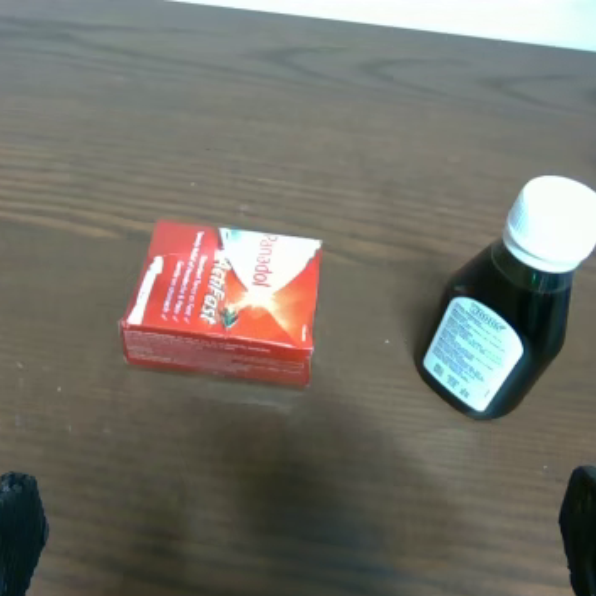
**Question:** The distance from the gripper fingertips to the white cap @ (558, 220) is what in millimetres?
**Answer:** 140 millimeters

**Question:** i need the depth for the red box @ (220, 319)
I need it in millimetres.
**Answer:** 242 millimeters

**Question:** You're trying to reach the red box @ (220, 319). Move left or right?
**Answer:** left

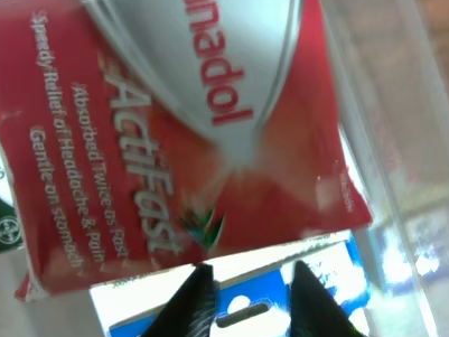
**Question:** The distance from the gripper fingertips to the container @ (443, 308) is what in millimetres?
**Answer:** 132 millimeters

